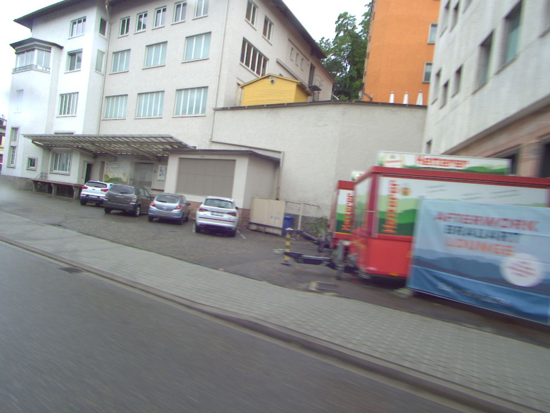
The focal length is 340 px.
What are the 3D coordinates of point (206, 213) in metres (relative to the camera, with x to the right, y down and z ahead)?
(-2.90, 0.30, 14.23)

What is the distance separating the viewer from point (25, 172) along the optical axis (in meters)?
32.9

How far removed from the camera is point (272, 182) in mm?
21627

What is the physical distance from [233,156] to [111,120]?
18.0 metres

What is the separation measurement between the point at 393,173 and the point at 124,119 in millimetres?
29483

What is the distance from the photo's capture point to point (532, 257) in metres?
5.76

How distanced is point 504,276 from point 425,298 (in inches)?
65.0

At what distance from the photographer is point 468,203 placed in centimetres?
709

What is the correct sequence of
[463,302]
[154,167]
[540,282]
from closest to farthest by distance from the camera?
[540,282] < [463,302] < [154,167]

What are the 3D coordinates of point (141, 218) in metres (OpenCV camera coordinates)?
(-7.42, 0.64, 18.49)

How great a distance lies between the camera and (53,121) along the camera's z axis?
1332 inches

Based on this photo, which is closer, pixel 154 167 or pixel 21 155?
pixel 154 167

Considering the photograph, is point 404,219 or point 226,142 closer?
point 404,219

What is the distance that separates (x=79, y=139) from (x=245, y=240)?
20.1m

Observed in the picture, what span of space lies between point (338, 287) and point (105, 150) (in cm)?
2697

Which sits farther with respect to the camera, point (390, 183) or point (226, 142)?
point (226, 142)

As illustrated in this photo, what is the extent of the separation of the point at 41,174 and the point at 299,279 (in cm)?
3533

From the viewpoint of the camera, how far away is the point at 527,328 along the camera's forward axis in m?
5.78

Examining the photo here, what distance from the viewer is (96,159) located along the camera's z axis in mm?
32157

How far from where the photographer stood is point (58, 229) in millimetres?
11791

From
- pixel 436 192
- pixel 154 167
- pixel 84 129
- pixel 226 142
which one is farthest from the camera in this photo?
pixel 84 129

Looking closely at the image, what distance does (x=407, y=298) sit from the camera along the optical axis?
22.4 feet

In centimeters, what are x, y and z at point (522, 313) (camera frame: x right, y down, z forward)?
(404, 168, 567)
